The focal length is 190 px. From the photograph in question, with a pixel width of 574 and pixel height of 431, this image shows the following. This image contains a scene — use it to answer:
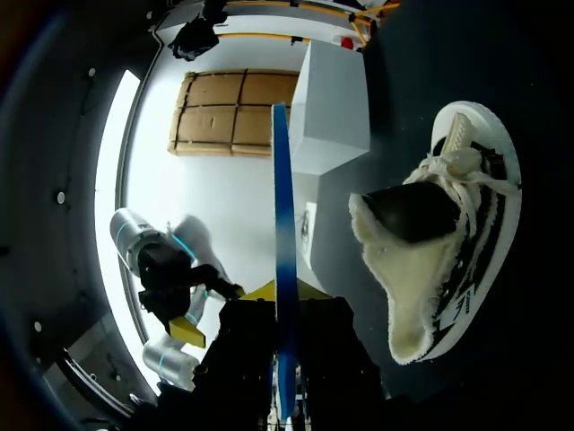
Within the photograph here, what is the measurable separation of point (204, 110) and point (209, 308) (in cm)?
175.9

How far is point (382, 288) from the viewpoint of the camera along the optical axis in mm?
261

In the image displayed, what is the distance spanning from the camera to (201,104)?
50.22 inches

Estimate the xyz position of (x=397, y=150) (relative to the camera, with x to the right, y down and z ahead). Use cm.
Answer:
(17.4, -10.0, 25.5)

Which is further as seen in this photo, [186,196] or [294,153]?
[186,196]

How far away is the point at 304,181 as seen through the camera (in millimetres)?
1541

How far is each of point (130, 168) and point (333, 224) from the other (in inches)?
75.69

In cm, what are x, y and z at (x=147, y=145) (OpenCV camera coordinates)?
(-132.9, -63.5, 134.9)

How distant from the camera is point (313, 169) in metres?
0.613

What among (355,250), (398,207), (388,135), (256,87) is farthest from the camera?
(256,87)

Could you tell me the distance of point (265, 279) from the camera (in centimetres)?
159.6

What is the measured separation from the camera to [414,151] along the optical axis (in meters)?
0.213

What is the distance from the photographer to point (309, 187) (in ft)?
5.093

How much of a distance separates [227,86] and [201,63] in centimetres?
53.9

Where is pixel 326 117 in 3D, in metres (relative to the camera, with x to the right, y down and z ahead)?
(0.075, -0.186, 0.331)

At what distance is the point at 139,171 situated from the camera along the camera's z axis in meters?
1.364

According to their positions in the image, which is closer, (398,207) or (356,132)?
(398,207)

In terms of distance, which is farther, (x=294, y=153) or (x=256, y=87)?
(x=256, y=87)

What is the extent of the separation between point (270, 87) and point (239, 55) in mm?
568

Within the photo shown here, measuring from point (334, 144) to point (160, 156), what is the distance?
5.446ft

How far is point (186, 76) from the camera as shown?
1.211 metres

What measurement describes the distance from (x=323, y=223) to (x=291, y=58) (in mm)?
1634

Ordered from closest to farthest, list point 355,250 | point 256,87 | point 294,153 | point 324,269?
point 355,250
point 294,153
point 324,269
point 256,87
